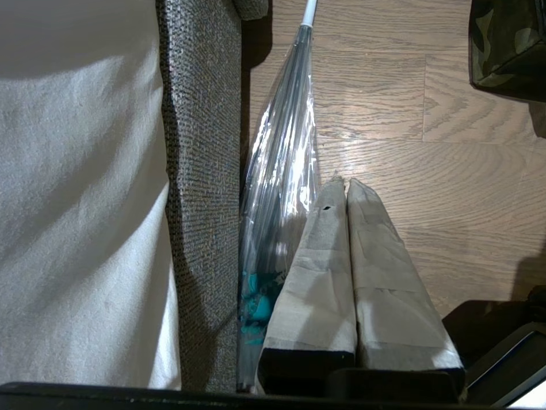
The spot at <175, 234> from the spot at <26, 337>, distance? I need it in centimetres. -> 13.5
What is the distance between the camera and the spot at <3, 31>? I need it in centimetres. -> 12.6
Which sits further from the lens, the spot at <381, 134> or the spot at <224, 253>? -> spot at <381, 134>
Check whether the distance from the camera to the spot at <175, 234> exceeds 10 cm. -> yes
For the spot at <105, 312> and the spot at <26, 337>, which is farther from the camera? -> spot at <105, 312>
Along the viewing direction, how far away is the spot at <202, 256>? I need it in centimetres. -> 31.5
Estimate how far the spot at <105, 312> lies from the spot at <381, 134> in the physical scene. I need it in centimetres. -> 46.6
